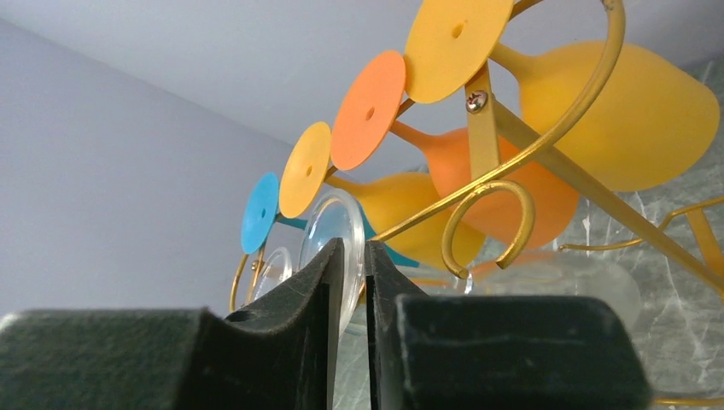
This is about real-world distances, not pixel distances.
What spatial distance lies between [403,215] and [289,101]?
43.8 centimetres

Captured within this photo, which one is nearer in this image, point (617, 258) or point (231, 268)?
point (617, 258)

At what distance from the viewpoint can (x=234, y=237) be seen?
71.5cm

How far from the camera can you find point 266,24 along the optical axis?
0.49 meters

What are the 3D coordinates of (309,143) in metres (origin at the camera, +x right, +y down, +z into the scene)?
(-0.045, -0.045, 0.279)

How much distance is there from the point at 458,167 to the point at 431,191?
0.204ft

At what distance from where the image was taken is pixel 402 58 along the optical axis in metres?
0.20

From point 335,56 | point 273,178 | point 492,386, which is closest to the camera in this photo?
point 492,386

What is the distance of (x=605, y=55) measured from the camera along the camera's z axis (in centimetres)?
10.4

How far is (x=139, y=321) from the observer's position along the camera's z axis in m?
0.03

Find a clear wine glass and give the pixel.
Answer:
(329, 224)

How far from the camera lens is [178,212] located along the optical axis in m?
0.67

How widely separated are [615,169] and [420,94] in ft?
0.41

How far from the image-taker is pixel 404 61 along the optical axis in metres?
0.20

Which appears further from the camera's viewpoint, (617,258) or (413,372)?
(617,258)

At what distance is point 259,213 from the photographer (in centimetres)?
33.3

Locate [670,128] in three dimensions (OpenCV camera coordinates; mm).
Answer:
(164, -41, 199)

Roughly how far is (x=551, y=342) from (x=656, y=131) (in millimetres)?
222
